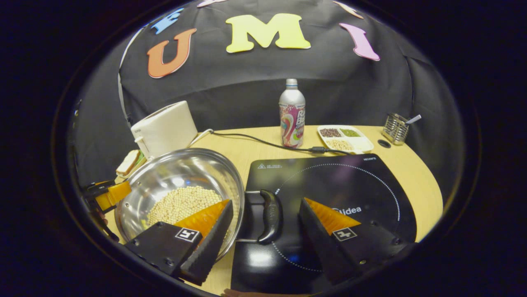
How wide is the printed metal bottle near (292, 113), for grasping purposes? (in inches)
2.4 inches
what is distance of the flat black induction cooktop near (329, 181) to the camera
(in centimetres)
18.1 centimetres
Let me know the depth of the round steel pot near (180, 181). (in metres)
0.232 metres
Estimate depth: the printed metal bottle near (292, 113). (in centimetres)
29.2 centimetres
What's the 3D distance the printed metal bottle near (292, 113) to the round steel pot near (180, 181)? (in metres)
0.301 metres
